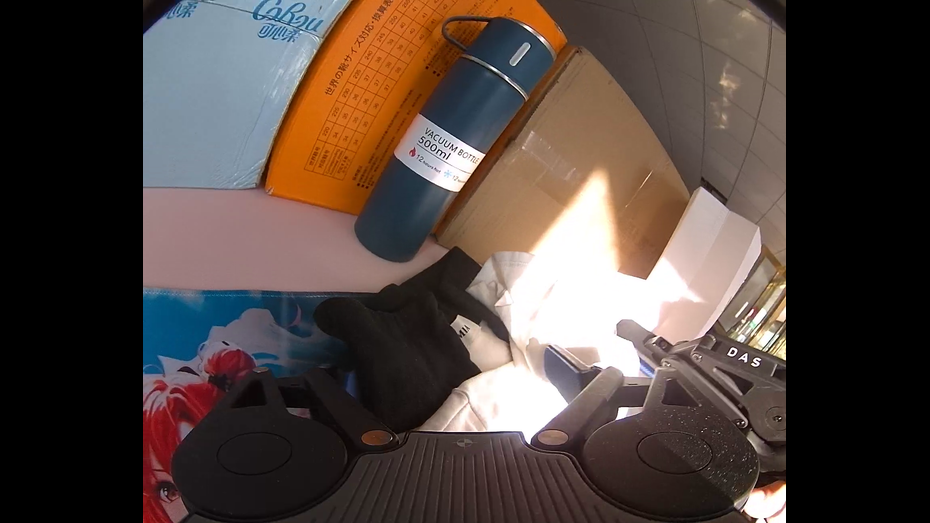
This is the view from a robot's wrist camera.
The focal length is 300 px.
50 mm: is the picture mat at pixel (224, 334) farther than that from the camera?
Yes
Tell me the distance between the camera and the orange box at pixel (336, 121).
~203 mm
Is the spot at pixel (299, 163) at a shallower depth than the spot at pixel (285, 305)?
No
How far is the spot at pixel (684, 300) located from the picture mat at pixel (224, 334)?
~429 mm
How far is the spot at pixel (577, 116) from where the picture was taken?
~269 mm
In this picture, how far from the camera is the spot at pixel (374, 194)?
~233 mm
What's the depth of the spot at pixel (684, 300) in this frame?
~298 mm
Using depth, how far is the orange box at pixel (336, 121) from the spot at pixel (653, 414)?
~264 mm
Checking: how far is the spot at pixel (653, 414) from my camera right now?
~61 mm
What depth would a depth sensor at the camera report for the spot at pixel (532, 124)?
~266 mm
